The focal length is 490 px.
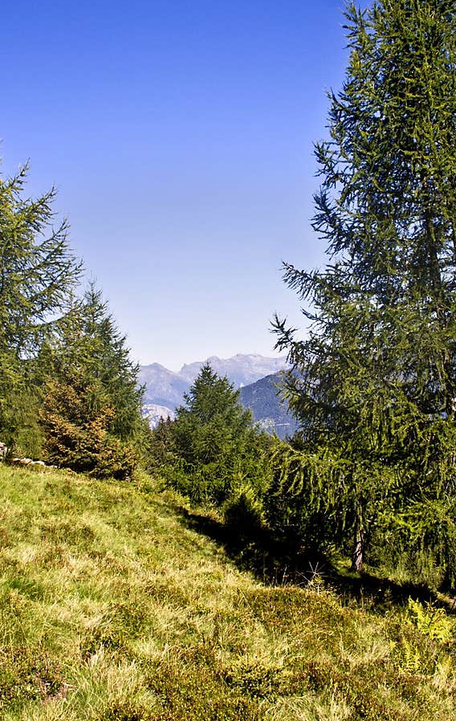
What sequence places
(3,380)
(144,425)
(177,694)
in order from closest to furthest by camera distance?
(177,694) → (3,380) → (144,425)

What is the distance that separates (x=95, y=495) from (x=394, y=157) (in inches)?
519

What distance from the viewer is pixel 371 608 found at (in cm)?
1002

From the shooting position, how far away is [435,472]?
8.53m

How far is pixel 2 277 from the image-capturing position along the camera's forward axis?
58.7 ft

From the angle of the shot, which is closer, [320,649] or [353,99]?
[320,649]

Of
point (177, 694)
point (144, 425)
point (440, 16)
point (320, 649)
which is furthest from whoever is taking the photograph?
point (144, 425)

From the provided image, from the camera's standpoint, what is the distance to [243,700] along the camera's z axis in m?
5.04

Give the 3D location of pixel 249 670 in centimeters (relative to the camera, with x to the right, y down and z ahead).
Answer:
(26, 327, 564)

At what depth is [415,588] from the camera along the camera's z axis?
13.2 metres

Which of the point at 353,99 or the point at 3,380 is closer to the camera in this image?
the point at 353,99

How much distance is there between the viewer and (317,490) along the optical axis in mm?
9336

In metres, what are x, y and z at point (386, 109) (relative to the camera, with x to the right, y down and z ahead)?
(3.06, -4.85, 8.69)

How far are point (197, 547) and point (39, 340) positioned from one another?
9.56 meters

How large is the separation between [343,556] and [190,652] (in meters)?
13.4

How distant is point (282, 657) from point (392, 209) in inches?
300

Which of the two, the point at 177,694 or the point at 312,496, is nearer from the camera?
the point at 177,694

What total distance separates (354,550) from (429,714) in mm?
12262

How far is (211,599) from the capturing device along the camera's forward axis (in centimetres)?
834

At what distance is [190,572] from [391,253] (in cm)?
779

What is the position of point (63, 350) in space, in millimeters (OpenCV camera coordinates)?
(-6232, -498, 19158)

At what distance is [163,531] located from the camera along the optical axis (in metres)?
15.2

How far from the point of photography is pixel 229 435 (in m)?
43.2
